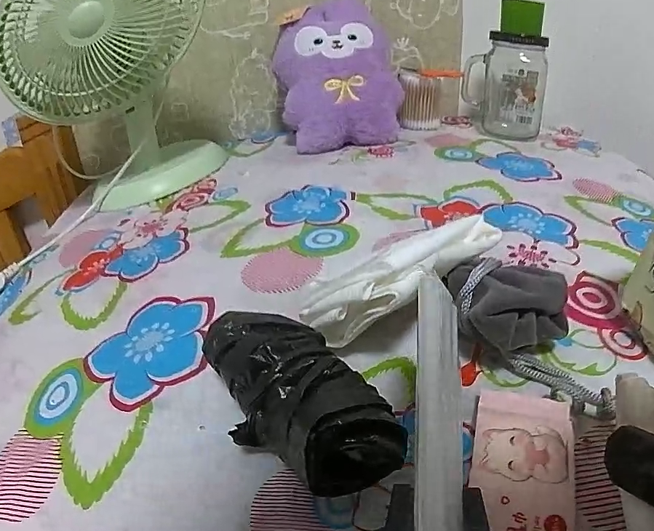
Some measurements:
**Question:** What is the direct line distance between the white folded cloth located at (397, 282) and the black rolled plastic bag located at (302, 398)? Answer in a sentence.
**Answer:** The distance is about 0.059 m.

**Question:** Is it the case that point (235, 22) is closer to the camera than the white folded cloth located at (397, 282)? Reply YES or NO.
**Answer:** NO.

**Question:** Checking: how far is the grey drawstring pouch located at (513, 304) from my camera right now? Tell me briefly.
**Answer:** Depth: 0.174 m.

